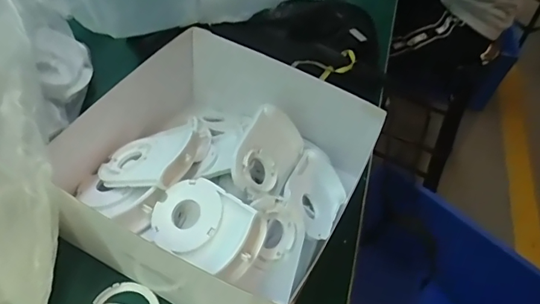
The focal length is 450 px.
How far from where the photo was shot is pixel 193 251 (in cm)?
30.5

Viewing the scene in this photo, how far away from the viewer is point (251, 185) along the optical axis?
0.345 m

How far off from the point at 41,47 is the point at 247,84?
0.211 m

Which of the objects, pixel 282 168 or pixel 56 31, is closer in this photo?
pixel 282 168

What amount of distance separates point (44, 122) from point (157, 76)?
0.364ft

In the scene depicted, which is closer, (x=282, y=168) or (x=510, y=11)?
(x=282, y=168)

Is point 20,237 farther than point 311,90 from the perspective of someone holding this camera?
No

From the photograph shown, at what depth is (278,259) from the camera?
0.324 metres

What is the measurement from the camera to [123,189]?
1.134ft

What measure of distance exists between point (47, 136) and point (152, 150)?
0.114m

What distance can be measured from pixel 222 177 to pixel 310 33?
262mm

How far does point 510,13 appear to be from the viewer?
1041 mm

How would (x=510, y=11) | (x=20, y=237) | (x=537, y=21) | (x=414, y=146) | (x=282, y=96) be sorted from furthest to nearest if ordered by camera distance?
(x=537, y=21) > (x=414, y=146) > (x=510, y=11) > (x=282, y=96) > (x=20, y=237)

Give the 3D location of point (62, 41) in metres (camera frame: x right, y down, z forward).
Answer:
(-0.216, -0.115, 0.468)

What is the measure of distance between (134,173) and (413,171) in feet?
4.082

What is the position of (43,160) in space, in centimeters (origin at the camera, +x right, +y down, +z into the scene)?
(-14.2, 0.5, 28.1)

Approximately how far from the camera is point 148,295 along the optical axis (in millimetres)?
347

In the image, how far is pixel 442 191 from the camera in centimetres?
158.4

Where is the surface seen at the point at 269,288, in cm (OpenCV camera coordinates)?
(-0.1, 9.7, 32.0)

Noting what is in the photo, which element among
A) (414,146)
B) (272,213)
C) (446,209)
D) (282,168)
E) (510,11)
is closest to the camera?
(272,213)

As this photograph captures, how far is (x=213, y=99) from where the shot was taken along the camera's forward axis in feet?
1.546

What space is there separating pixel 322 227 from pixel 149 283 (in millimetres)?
143

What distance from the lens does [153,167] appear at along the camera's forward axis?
0.341 metres
